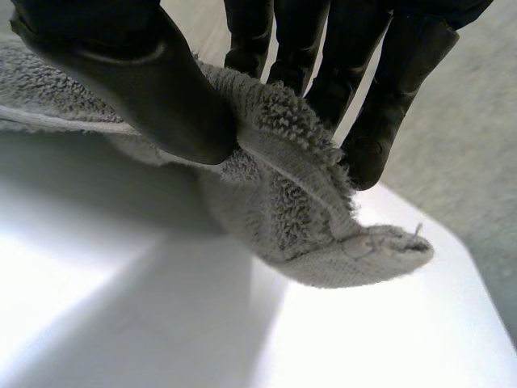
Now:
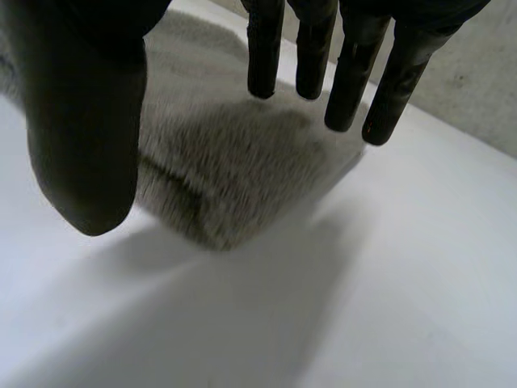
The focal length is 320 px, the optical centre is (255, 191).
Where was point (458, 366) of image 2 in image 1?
[139, 353]
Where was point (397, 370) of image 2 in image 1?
[52, 368]
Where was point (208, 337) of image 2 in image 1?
out of view
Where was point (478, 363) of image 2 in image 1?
[165, 347]
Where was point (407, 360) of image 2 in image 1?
[74, 356]
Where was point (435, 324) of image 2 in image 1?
[136, 317]
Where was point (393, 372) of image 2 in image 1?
[46, 370]
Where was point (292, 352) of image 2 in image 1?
out of view
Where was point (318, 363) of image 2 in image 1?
out of view
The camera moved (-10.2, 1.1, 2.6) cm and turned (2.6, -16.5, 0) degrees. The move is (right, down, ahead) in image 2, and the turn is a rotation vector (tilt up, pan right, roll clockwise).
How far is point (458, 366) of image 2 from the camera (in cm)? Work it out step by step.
Match in image 1: (139, 353)
Lens distortion: small
Without the rotation = (139, 353) rotated by (-2.6, 16.5, 0) degrees = (234, 361)
Disparity in x = 234 − 458 = -224 px
Pixels from centre = 234 − 255 = -21 px
Depth = (focal length × move right − pixels from centre × move ahead) / disparity = (320 × (-10.2) − (-21) × 2.6) / (-224) = (-3264 − (-54.6)) / (-224) = -3209.4 / (-224) = 14.3 cm
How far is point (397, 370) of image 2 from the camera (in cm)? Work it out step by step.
Match in image 1: (52, 368)
Lens distortion: small
Without the rotation = (52, 368) rotated by (-2.6, 16.5, 0) degrees = (161, 364)
Disparity in x = 161 − 397 = -236 px
Pixels from centre = 161 − 255 = -94 px
Depth = (focal length × move right − pixels from centre × move ahead) / disparity = (320 × (-10.2) − (-94) × 2.6) / (-236) = (-3264 − (-244.4)) / (-236) = -3019.6 / (-236) = 12.8 cm
